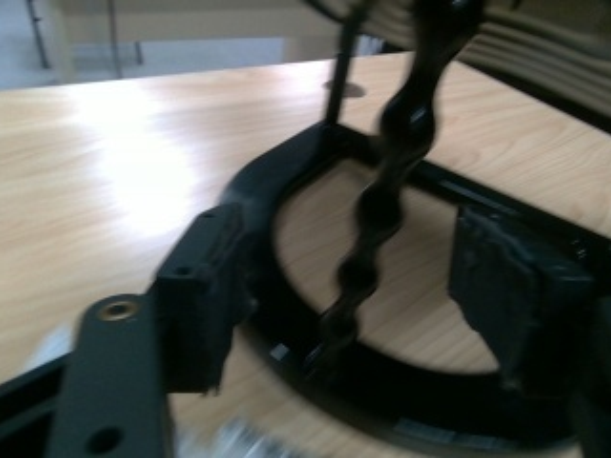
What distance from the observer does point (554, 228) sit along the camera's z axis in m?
0.312

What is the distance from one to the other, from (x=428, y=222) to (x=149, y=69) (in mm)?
1941

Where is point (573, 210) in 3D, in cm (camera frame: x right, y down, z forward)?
(22.9, -1.6, 35.1)

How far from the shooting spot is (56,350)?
0.190m

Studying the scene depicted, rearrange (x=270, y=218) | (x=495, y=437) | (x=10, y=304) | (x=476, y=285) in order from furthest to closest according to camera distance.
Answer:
(x=270, y=218) → (x=10, y=304) → (x=495, y=437) → (x=476, y=285)

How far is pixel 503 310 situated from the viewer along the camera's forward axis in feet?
0.277

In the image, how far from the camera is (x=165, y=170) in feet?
1.009

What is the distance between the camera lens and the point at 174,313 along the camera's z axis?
7.3cm

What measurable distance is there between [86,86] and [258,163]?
0.668 feet

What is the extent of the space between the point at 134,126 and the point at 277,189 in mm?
146

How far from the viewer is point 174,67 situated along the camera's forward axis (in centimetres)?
196.5

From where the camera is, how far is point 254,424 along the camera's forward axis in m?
0.177

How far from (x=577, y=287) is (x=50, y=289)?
0.230 metres

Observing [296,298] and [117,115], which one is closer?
[296,298]

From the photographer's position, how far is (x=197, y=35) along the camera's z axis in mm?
1478

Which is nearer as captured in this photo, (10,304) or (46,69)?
(10,304)

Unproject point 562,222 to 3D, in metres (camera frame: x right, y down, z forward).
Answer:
(0.196, -0.005, 0.314)

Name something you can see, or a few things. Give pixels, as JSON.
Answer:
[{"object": "wavy rod", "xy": [380, 208]}]
